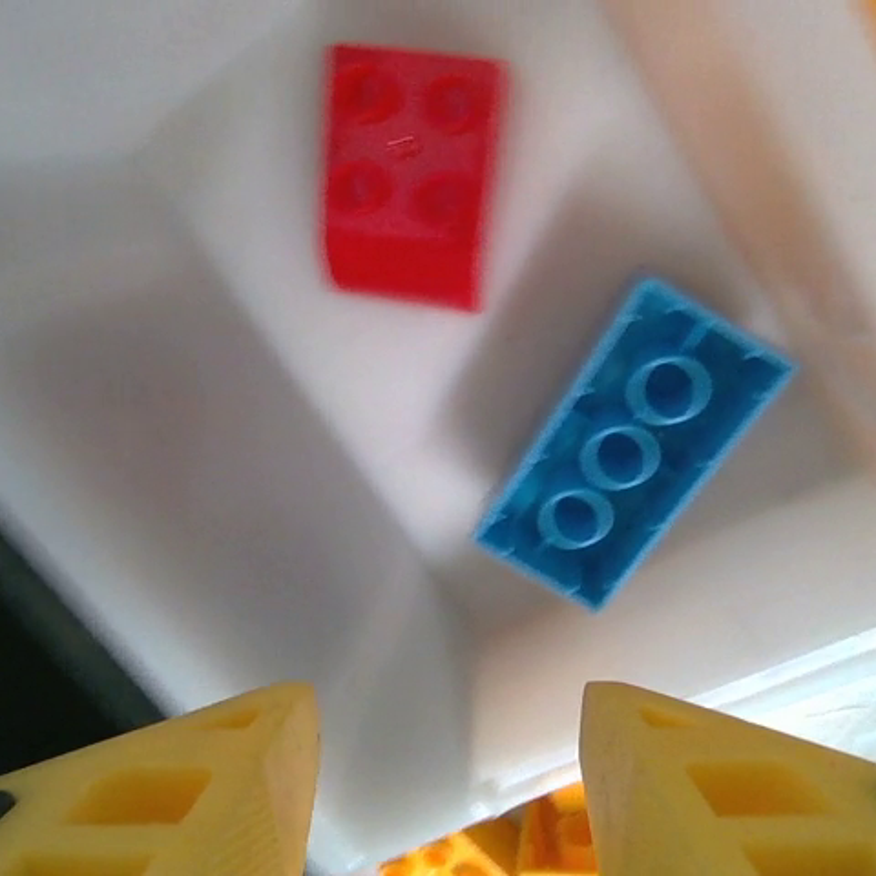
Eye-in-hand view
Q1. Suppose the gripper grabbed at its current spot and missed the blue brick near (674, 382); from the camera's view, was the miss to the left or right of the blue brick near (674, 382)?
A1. Left.

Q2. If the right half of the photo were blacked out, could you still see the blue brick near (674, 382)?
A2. No.

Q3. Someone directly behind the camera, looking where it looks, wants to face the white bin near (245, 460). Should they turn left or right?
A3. Left.

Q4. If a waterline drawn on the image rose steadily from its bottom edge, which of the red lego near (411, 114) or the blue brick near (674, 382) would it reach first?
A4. The blue brick.

